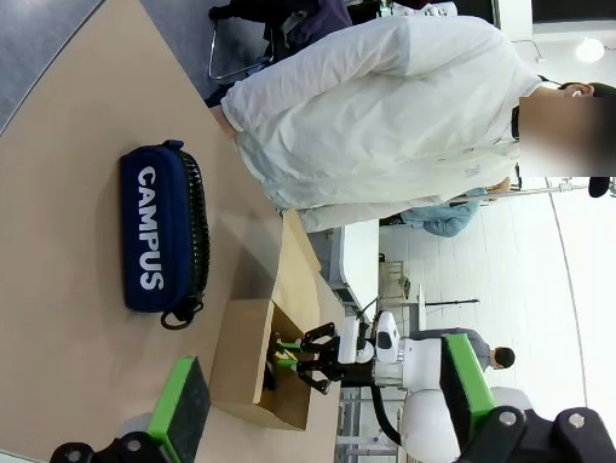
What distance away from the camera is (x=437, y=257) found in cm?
464.3

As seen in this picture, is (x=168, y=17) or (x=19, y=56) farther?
(x=168, y=17)

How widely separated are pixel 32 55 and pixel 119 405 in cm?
134.8

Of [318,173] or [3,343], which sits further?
[318,173]

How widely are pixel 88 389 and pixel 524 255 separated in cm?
463.9

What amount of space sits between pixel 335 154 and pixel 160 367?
22.46 inches

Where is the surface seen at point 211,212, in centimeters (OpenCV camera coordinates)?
(-16.3, -3.2, 72.8)

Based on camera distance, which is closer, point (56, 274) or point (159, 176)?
point (56, 274)

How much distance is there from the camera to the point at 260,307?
0.721 m

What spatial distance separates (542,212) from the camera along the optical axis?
439.5cm

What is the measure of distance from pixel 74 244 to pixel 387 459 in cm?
375.7

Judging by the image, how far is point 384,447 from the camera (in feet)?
8.972

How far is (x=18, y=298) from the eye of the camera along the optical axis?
364mm

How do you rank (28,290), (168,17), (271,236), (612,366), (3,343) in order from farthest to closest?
(612,366), (168,17), (271,236), (28,290), (3,343)

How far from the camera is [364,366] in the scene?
71.4 cm

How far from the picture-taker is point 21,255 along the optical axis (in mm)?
373

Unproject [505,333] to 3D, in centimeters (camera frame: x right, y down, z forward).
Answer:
(200.1, 104.1, 408.1)

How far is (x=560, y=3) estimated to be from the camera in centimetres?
418.8

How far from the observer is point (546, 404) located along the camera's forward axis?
3.630 m

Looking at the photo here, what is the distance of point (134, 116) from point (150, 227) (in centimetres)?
16.5

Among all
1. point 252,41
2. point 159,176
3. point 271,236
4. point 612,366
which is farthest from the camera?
point 612,366

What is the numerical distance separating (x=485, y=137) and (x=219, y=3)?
2294 mm

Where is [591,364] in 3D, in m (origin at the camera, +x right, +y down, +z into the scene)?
(2.812, 1.323, 3.604)
